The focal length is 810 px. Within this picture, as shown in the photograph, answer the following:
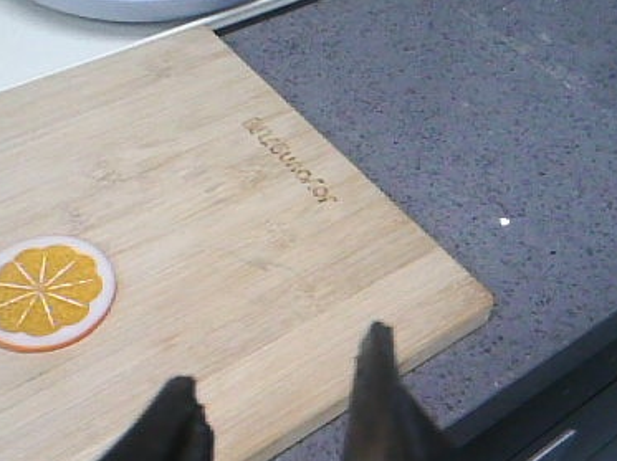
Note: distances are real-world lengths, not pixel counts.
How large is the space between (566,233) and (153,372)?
203 mm

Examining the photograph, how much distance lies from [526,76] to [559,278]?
14.4cm

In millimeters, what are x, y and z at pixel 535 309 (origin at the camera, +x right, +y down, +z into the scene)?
(99, 35, 357)

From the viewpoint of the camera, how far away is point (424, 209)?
39.4 cm

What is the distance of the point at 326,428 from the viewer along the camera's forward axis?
0.32m

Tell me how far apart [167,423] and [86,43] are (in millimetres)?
406

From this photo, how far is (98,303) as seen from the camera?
1.088ft

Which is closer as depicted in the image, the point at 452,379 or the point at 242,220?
the point at 452,379

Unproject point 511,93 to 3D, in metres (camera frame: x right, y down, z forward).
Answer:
(0.112, -0.076, 0.454)

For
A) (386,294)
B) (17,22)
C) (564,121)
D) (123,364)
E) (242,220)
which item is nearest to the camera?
(123,364)

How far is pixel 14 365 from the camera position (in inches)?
12.34

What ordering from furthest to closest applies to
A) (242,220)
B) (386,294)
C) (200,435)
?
(242,220) > (386,294) > (200,435)

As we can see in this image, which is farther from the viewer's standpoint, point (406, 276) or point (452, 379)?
point (406, 276)

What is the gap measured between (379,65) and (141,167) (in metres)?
0.16

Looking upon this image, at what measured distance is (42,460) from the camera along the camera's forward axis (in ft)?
0.95

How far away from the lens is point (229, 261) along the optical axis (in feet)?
1.17

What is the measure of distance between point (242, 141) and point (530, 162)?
14.7 centimetres

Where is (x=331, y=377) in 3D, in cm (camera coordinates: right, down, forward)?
(0.9, 5.8, 32.0)

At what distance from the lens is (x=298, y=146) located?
406 millimetres

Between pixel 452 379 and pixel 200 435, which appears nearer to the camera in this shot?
pixel 200 435

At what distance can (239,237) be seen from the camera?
0.36 meters

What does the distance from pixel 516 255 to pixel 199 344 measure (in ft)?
0.50

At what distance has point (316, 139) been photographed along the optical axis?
0.41 metres
